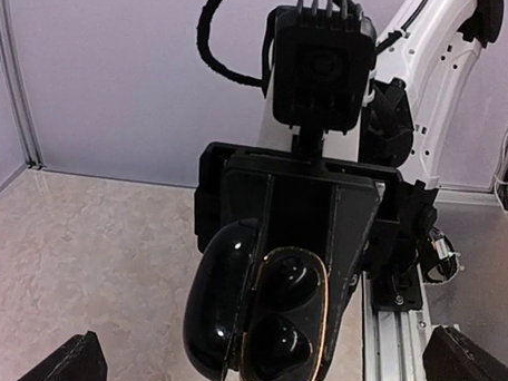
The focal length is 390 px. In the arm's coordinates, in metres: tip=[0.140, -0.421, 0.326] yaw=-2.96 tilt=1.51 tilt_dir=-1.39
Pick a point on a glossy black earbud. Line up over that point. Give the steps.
Glossy black earbud: pixel (281, 347)
Where the gripper would land: (263, 359)
Offset right in the picture ≈ 0.005 m
Offset up in the picture ≈ 0.003 m
Picture right, in the arm's axes = (cos(yaw), sin(yaw)) = (cos(-2.96), sin(-2.96)) = (-0.984, -0.181)
Picture up, in the arm's axes = (-sin(yaw), cos(yaw)) = (0.181, -0.984)
Move = offset right × picture right + offset up × picture up = 0.005 × (-0.984, -0.181) + 0.003 × (0.181, -0.984) = (-0.004, -0.004) m
Target = tip + move = (0.140, -0.421) + (-0.004, -0.004) = (0.136, -0.425) m
Distance to move = √((-0.004)² + (-0.004)²) = 0.006 m
Lined up to begin with (within 0.02 m)? 0.006 < 0.02, so yes
